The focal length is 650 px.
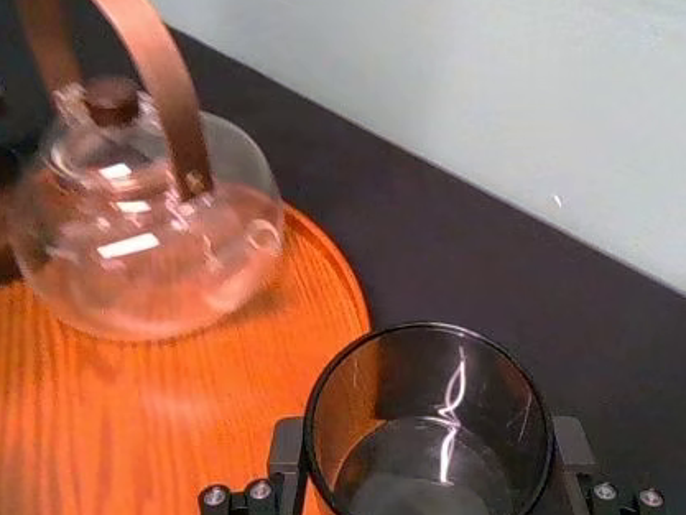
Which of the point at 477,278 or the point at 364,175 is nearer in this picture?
the point at 477,278

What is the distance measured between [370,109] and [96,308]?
0.866 feet

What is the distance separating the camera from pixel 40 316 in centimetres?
38.3

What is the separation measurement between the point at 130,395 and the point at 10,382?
2.54 inches

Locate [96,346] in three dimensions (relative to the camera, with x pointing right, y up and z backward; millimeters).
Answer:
(-132, -48, -364)

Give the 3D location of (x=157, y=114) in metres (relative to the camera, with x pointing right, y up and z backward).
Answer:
(-0.077, 0.060, -0.277)

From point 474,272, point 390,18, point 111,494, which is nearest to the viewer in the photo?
point 111,494

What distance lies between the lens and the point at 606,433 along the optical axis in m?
0.308

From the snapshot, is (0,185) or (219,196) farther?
(0,185)

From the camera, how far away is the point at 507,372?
0.186 m

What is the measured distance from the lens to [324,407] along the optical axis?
18.6 cm

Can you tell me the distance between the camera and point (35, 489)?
11.99 inches

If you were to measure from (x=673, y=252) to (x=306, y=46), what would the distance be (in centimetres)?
32.1

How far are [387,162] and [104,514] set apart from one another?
300 mm

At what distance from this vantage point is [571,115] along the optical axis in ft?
1.224

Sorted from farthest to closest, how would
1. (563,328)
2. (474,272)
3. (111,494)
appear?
(474,272) > (563,328) > (111,494)

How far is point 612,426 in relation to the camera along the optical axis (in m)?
0.310

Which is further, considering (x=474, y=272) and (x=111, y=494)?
(x=474, y=272)

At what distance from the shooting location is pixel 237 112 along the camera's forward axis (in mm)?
548

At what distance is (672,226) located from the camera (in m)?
0.362

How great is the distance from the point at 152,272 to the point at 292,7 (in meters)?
0.284

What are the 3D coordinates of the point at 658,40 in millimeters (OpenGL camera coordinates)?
(160, 110, -311)
